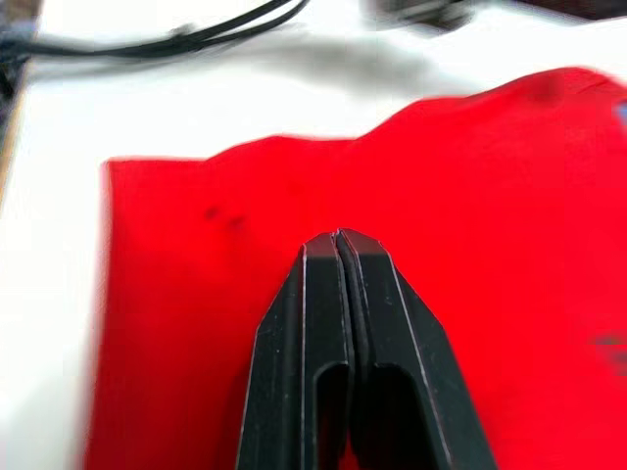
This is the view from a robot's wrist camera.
At what distance from the camera does the spot at (283, 157) appear? No need to be exact.
Answer: 5 in
Please report the distance between the lens and the spot at (357, 258). No need to be exact.
Answer: 3 in
camera to the spot at (546, 78) distance pls
No need to be exact.
Answer: 7 in
At what distance from the camera does the spot at (213, 233) appear? No need to be exact.
Answer: 4 in
What's the camera depth reading for the spot at (25, 95)? No need to be exact.
Answer: 7 in
Give me the direct distance from the spot at (546, 78) to the spot at (25, 95). No need to be exact.
Answer: 9 in
